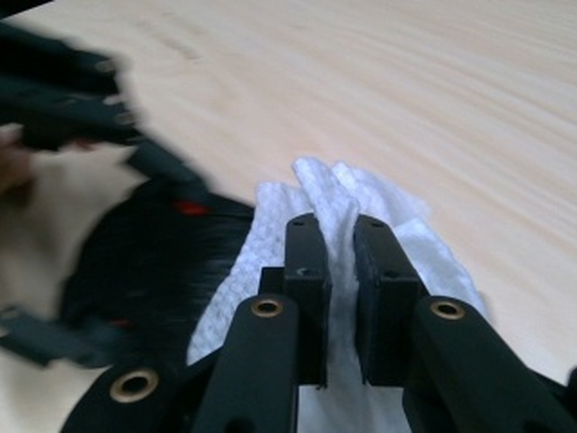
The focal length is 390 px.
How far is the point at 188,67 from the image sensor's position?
0.278 m

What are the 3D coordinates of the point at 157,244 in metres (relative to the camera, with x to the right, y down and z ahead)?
(-0.048, 0.010, 0.145)

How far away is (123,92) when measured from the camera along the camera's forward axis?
16.1 centimetres

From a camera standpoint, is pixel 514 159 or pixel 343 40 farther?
pixel 343 40

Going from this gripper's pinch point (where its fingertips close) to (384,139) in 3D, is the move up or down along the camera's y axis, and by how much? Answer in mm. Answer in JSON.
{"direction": "up", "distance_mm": 50}

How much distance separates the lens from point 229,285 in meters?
0.111

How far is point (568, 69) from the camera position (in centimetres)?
23.7

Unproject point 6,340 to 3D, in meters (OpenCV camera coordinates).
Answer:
(-0.087, 0.038, 0.120)

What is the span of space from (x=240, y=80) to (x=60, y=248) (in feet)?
0.495

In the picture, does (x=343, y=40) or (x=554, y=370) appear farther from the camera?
(x=343, y=40)

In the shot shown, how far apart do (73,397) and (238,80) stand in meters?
0.203

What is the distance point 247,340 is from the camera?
0.062 meters

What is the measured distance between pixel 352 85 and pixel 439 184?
95mm

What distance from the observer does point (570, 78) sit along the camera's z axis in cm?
23.2

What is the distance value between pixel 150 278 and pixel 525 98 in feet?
0.734

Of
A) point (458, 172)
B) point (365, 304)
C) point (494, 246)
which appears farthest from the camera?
point (458, 172)

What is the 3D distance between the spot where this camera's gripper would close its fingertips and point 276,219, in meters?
0.018

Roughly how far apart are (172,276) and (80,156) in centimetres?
13.9

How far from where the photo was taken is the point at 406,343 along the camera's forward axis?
0.245ft

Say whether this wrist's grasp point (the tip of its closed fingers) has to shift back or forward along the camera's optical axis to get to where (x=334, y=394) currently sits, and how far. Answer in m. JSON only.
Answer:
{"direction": "back", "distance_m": 0.024}

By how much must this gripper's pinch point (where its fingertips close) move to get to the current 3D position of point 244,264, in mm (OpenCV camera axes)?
(-23, 5, 0)

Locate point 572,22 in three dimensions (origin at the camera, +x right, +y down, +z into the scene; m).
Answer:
(0.200, -0.137, 0.271)

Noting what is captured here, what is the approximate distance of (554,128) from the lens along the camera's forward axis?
0.206 metres

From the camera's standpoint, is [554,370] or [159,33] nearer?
[554,370]

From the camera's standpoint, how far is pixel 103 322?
135 mm

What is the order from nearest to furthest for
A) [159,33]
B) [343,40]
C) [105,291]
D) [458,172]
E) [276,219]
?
[276,219], [105,291], [458,172], [343,40], [159,33]

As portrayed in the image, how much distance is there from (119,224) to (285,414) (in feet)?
0.408
